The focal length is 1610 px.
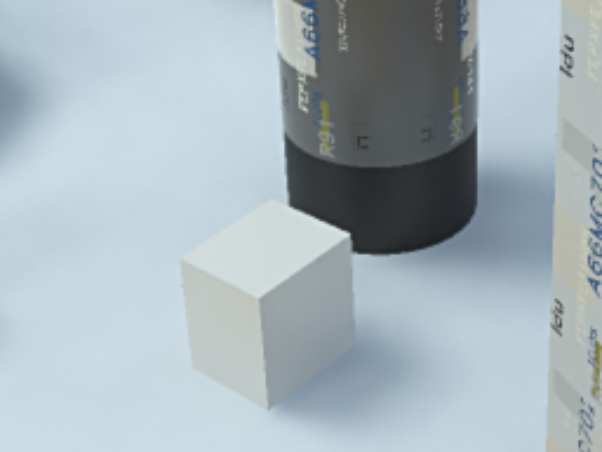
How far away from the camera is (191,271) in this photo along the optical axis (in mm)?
545

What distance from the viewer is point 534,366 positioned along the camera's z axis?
0.565 meters

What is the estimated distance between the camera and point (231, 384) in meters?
0.560

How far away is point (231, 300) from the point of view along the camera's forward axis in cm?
53.7

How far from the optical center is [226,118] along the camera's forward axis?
71.7cm

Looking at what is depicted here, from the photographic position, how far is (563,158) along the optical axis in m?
0.436

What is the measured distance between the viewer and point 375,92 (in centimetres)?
58.4

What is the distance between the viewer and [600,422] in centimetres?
45.8
